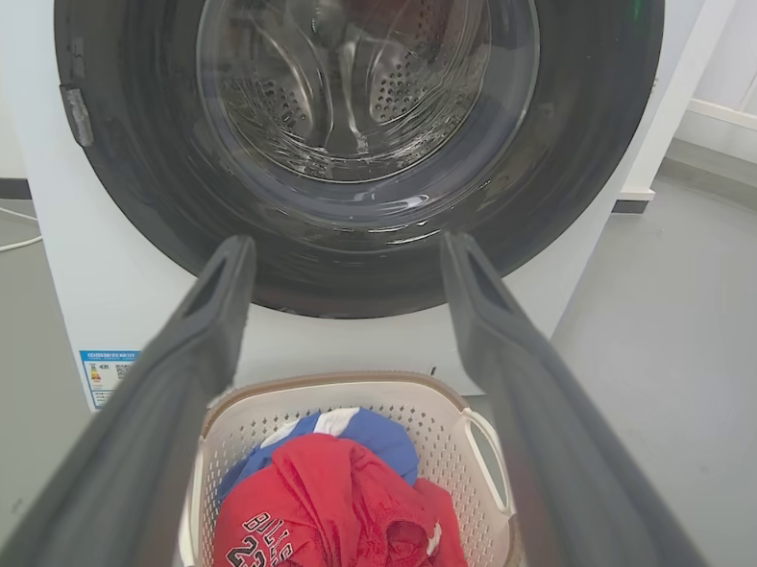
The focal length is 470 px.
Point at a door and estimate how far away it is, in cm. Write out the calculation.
Pixel: (141, 172)
Edge pixels: (63, 101), (646, 101)
Size in pixels = 646 − 63 = 583 px
True size ≈ 48.7 cm
Distance from the camera = focal length × true size ÷ size in pixels = 470 × 48.7 ÷ 583 = 39.3 cm
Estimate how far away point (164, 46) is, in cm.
37.5
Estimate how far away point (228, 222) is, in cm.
45.2
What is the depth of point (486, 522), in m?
0.467
